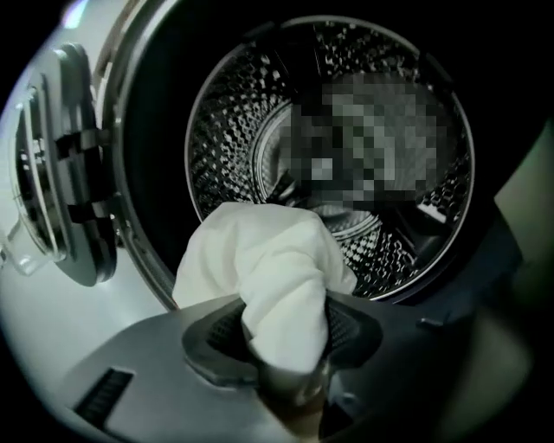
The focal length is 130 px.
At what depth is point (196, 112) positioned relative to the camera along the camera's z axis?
0.12 meters

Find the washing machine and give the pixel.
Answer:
(216,130)

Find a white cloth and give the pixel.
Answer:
(259, 259)
